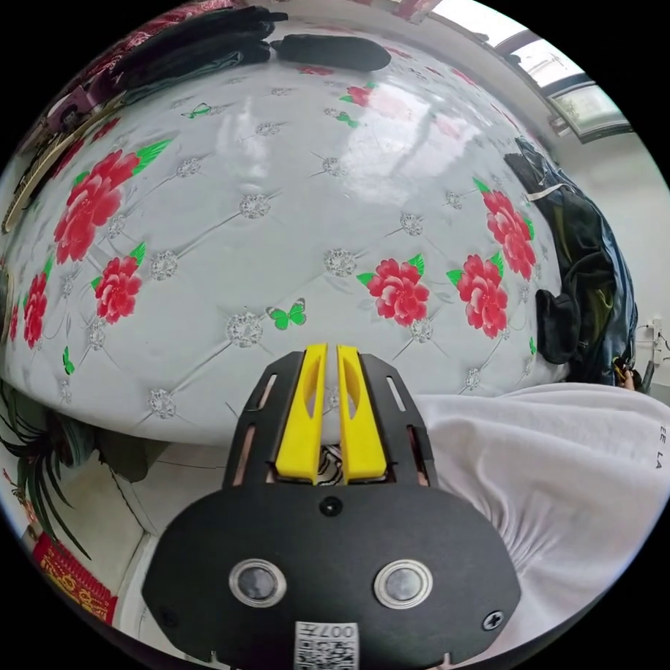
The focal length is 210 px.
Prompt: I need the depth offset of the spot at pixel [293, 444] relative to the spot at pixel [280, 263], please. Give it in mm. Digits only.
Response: -119

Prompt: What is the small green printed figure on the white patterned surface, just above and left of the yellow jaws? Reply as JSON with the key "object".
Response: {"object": "butterfly"}

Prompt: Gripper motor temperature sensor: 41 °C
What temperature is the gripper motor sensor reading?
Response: The gripper motor sensor reads 41 °C.

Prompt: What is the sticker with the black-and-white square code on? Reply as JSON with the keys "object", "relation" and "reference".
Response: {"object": "code sticker", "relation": "on", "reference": "black gripper body"}

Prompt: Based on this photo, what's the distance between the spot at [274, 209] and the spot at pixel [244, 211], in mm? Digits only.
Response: 32

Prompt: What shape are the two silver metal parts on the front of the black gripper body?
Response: Round, like discs

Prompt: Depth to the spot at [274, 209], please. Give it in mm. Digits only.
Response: 184

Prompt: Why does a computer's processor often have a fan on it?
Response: The fan blows away heat so the processor doesn't overheat.

